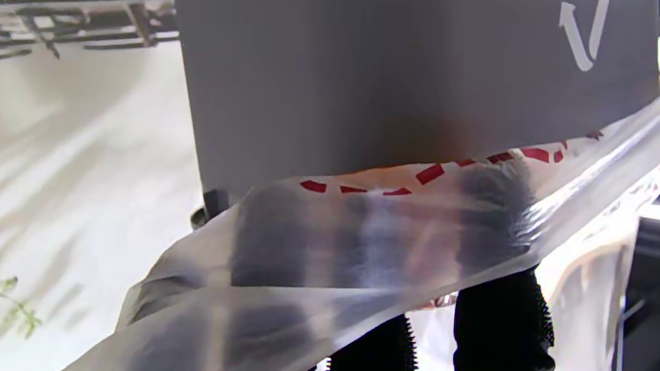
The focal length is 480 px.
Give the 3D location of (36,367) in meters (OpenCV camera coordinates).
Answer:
(-0.224, 0.141, 0.395)

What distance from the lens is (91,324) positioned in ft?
1.364

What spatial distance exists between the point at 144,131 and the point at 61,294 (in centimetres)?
14.8

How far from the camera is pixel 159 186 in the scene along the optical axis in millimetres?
450

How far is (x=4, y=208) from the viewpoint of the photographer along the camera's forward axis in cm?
39.0

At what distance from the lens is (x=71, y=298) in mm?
410

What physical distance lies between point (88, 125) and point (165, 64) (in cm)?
8.5

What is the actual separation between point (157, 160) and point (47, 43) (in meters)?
0.119

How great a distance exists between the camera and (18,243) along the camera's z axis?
0.393 m

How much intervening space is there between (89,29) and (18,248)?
18.2 cm

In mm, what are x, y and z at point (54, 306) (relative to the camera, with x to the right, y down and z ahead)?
(-213, 95, 403)

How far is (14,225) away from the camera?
393 millimetres

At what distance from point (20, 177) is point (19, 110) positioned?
0.167ft

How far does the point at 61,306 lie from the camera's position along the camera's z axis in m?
0.405

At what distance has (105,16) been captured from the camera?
1.416 feet

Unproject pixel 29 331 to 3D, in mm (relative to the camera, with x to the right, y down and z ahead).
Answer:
(-226, 112, 393)

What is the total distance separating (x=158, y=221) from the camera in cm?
44.8
